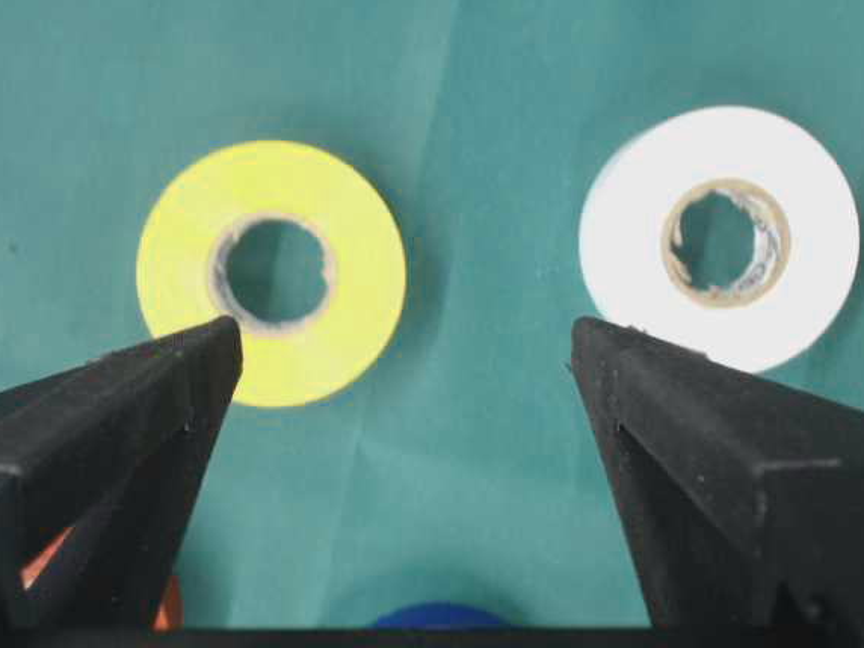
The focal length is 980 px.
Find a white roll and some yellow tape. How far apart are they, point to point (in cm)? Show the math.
White roll: pixel (739, 153), depth ≈ 27.1 cm
Yellow tape: pixel (246, 183), depth ≈ 26.9 cm
Difference in the image plane ≈ 13.6 cm
Depth difference = 27.1 − 26.9 = 0.2 cm
Straight-line distance = √(difference in the image plane² + depth difference²) = √(13.6² + 0.2²) = 13.6 cm
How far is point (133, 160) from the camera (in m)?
0.28
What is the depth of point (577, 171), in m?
0.29
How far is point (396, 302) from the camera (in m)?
0.27
